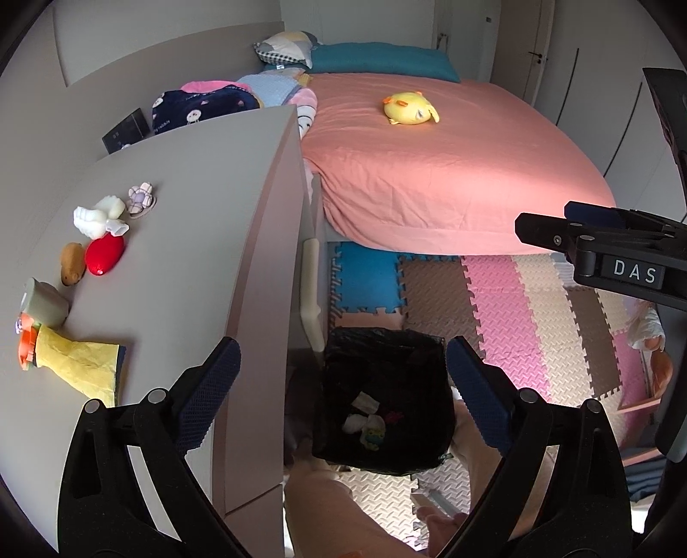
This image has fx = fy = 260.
farther from camera: the surface at (357, 58) or the surface at (507, 211)?
Answer: The surface at (357, 58).
Depth reading at the surface at (312, 331)? Answer in metres.
Answer: 0.569 metres.
Of the surface at (421, 203) and the surface at (323, 448), which is a longer way from the camera?
Answer: The surface at (421, 203).
What's the camera's distance to the surface at (478, 260)? Answer in metres.
Answer: 1.085 metres.
Work out how far the surface at (372, 286) is from the camera's viewpoint. Answer in metres.
Answer: 1.046 metres.
